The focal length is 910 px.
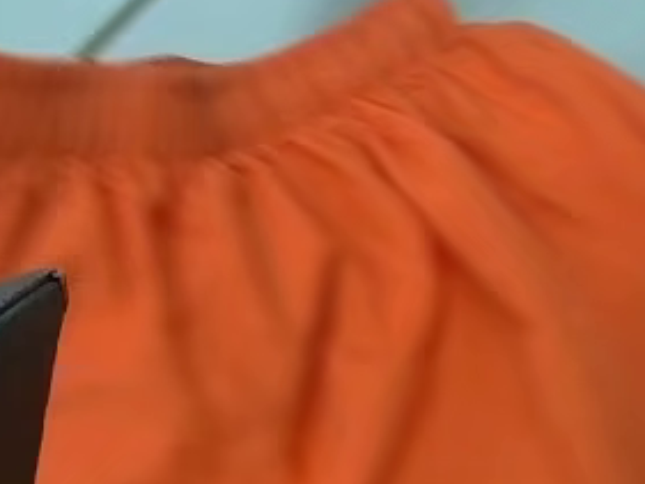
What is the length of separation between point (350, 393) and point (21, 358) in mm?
173

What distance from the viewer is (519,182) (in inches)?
10.97

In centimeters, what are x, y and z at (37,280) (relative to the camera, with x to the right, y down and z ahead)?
(-3.0, 0.4, 9.5)

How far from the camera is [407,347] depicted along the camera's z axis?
0.829 ft

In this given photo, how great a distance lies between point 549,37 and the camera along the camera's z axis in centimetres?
30.6

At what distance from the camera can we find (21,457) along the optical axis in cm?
8.6

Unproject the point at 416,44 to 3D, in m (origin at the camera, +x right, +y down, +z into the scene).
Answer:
(0.032, -0.069, 0.322)

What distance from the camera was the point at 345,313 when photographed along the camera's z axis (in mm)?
262

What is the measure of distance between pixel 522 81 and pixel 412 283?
82 millimetres

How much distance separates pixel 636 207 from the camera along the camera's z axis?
26.4 centimetres

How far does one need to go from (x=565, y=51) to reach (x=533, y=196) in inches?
2.12

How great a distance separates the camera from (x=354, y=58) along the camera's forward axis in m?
0.321

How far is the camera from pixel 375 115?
0.995 ft

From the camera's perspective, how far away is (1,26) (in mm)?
554

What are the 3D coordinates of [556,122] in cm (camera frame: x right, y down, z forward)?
(7.1, -3.7, 28.4)
